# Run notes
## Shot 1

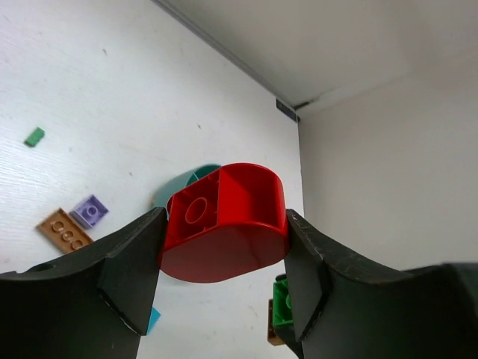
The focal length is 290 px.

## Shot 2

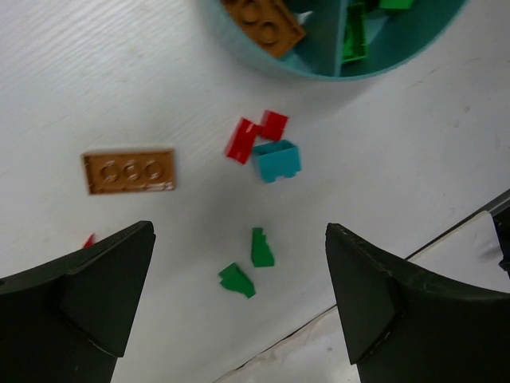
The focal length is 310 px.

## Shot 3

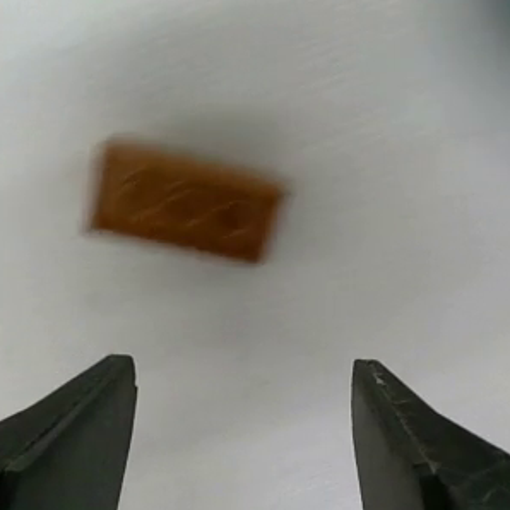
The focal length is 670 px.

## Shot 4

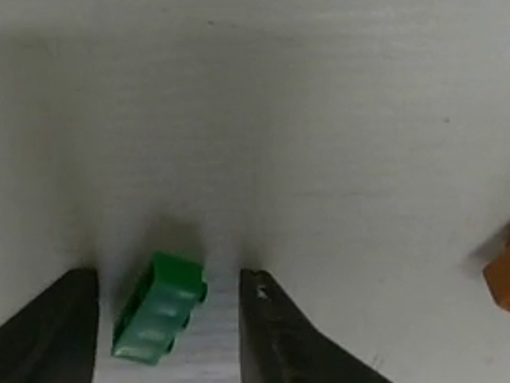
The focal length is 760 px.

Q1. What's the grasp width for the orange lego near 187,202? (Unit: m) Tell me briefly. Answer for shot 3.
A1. 0.031m, roughly.

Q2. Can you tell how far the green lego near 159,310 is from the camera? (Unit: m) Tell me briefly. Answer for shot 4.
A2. Roughly 0.146m.

